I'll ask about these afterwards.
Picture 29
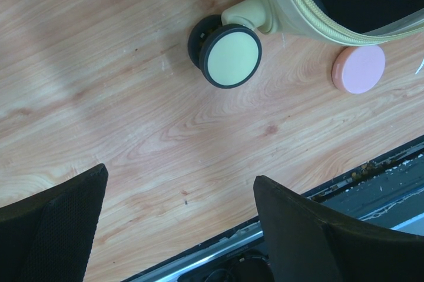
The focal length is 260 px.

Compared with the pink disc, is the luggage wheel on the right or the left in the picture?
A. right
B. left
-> B
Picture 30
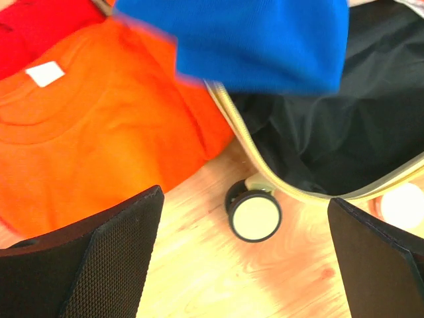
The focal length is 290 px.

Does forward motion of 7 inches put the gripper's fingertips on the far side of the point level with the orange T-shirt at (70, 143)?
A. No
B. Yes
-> B
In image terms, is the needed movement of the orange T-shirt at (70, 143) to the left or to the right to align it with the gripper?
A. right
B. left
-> A
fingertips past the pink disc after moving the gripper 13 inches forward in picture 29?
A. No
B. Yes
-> B
